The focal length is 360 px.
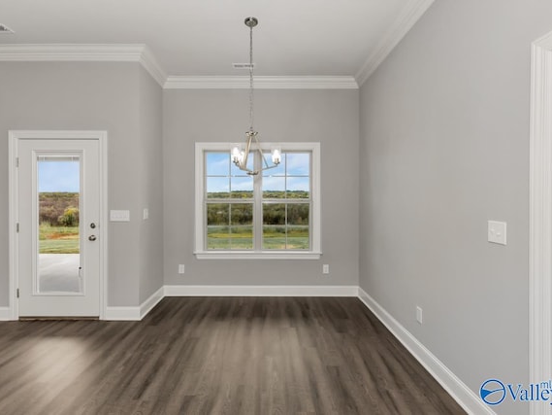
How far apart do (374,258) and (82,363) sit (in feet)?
10.5

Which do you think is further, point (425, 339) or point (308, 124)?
point (308, 124)

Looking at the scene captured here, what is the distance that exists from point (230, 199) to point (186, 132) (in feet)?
3.65

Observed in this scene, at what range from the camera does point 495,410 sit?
2.12 m

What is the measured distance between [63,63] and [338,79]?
11.1 ft

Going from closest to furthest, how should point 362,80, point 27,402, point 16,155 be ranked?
point 27,402
point 16,155
point 362,80

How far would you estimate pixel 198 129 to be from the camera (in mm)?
5032

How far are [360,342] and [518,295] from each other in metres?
1.80

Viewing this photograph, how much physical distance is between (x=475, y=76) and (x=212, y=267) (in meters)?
3.90

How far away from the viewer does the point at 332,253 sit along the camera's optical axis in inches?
201

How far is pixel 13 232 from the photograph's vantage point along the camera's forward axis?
401cm

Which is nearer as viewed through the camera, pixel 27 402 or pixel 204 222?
pixel 27 402

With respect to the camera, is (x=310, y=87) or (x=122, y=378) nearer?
(x=122, y=378)

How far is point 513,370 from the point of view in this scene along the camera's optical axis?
1972 mm

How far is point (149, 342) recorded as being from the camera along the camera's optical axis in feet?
11.3

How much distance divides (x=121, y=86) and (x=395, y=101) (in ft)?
9.76

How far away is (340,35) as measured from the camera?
379 centimetres

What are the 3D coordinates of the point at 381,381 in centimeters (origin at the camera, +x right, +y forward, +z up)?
(79, 271, -129)

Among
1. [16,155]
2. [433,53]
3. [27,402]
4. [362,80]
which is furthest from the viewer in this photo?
[362,80]

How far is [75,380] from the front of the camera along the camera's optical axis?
2698 millimetres

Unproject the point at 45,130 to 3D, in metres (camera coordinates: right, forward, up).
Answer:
(-2.59, 4.01, 0.86)

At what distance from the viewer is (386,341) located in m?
3.48

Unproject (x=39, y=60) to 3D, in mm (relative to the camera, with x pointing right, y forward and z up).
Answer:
(-2670, 4039, 1652)
